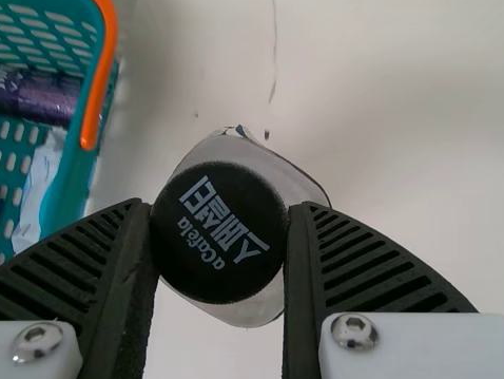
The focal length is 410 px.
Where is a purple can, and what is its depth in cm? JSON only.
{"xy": [36, 96], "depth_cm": 41.9}
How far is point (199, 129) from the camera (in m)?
0.327
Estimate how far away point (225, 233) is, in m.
0.115
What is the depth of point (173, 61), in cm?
33.6
